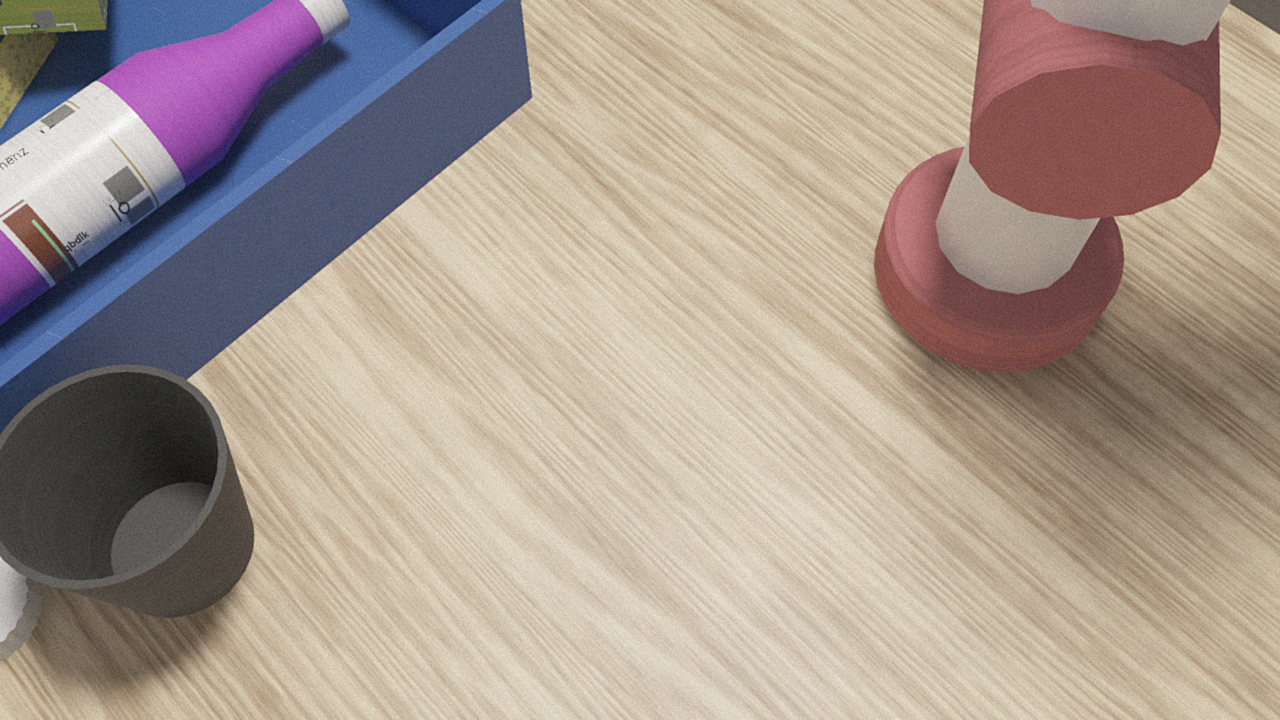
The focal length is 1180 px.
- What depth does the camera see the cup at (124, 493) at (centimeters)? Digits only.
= 49.0
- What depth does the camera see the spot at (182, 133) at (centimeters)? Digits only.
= 53.6
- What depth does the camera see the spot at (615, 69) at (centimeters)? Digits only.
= 61.6
